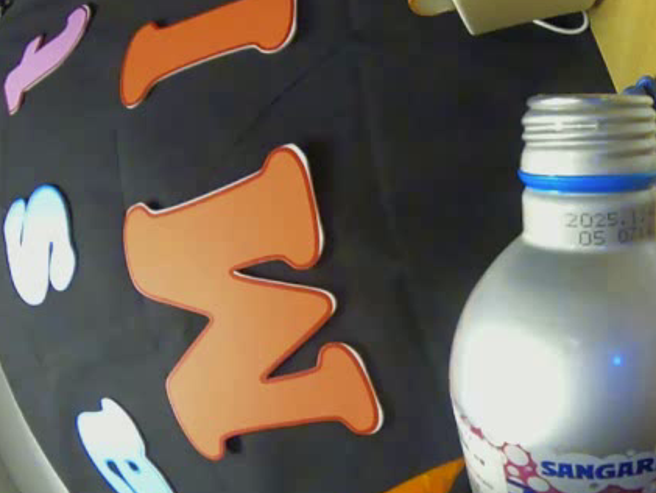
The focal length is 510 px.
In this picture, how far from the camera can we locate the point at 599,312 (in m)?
0.076

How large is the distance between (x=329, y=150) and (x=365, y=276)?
7.11 inches

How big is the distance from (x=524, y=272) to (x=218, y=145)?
2.096 ft

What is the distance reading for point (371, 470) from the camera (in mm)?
548

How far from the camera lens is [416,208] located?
1.842ft

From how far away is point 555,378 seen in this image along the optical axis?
3.03 inches

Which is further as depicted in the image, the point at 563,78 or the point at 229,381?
the point at 229,381

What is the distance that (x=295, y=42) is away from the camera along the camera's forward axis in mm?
612

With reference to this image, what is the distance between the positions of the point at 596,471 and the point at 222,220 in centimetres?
61.6

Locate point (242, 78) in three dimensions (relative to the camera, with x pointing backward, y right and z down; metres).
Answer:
(-0.659, -0.141, -0.250)

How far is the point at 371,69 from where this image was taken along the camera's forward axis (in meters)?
0.594

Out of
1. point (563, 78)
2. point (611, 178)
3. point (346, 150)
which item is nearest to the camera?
point (611, 178)

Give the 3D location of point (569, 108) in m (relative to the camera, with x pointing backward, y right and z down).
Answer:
(-0.079, 0.041, -0.029)

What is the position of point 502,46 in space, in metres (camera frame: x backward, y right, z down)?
(-0.535, 0.186, -0.277)

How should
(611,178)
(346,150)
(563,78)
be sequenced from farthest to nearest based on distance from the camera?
(346,150), (563,78), (611,178)

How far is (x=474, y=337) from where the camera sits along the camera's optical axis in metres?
0.095

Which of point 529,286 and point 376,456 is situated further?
point 376,456

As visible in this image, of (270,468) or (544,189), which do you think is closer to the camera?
(544,189)

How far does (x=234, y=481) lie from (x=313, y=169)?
48.0 centimetres

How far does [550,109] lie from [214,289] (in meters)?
0.604

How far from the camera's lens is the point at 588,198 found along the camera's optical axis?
0.258ft

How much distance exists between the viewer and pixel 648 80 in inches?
13.25

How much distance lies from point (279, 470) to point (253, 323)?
21.3cm
